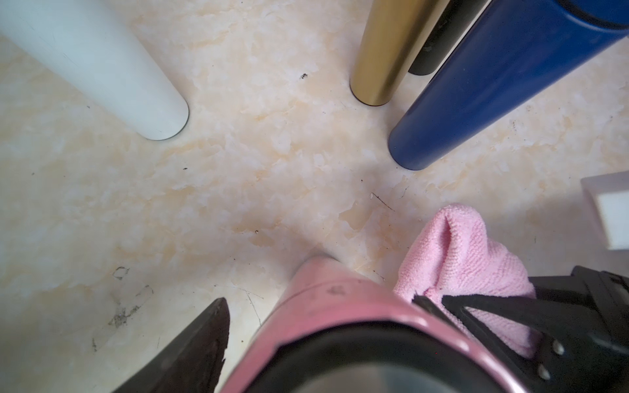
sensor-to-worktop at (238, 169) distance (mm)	267
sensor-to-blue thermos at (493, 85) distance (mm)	147
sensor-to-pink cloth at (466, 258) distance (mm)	148
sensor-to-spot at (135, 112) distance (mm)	218
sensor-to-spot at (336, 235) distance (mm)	258
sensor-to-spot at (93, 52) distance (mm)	160
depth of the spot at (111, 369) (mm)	210
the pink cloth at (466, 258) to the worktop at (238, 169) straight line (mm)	238
